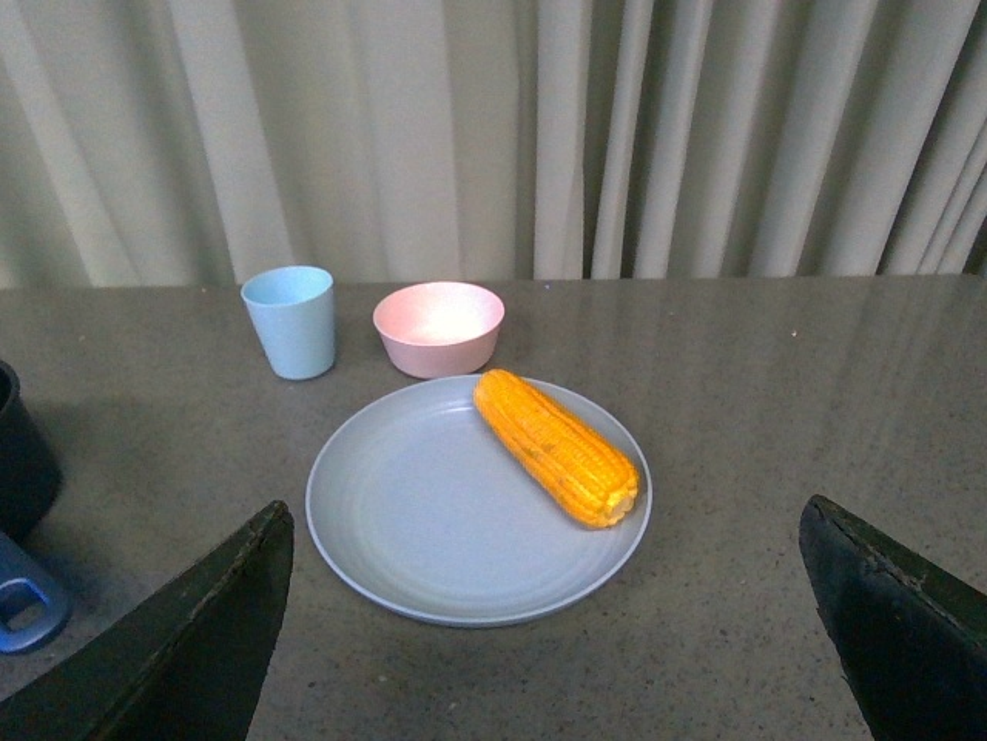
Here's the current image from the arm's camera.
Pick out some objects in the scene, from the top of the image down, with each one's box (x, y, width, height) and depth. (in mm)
1. light blue cup: [241, 266, 94, 114]; 506 mm
2. pink bowl: [373, 281, 131, 97]; 615 mm
3. black cup: [0, 361, 62, 179]; 402 mm
4. yellow corn cob: [473, 369, 165, 159]; 382 mm
5. light gray plate: [305, 375, 347, 252]; 419 mm

